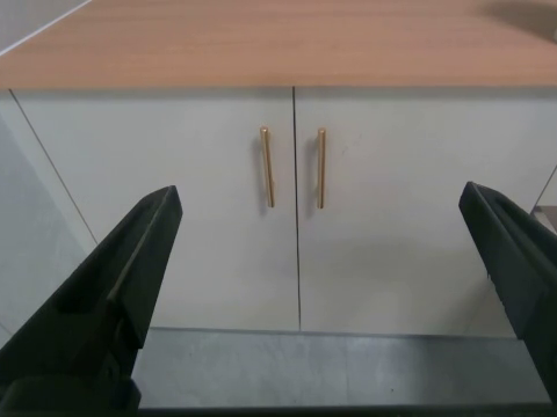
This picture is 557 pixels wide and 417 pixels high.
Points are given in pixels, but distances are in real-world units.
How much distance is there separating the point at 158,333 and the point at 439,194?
2.712 feet

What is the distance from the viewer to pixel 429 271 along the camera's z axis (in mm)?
709

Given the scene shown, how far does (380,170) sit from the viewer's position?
0.55 meters

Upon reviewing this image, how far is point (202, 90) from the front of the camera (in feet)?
1.57

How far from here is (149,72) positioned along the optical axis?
0.47m

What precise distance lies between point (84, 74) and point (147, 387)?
0.77 m

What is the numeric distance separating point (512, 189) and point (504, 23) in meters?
0.26

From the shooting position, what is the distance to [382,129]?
500 mm

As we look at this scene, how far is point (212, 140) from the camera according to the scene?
0.53 m

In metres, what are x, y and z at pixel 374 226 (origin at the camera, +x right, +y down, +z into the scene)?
(0.162, 0.030, 0.634)

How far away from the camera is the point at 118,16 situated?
2.213ft

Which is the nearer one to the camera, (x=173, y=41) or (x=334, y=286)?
(x=173, y=41)

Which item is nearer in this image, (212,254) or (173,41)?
(173,41)

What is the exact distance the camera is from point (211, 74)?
17.90 inches

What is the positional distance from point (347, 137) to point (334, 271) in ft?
1.01

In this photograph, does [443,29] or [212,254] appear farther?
[212,254]

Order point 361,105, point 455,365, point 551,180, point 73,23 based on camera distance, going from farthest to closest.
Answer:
1. point 455,365
2. point 73,23
3. point 551,180
4. point 361,105

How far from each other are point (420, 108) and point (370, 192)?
152 millimetres

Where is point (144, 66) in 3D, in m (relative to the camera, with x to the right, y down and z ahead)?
(-0.168, -0.179, 0.483)

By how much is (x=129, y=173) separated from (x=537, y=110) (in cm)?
57.1

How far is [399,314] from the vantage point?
2.710 feet

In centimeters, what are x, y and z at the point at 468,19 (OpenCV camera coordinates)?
(31.2, -31.2, 60.8)

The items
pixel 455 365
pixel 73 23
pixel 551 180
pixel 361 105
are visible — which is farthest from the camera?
pixel 455 365
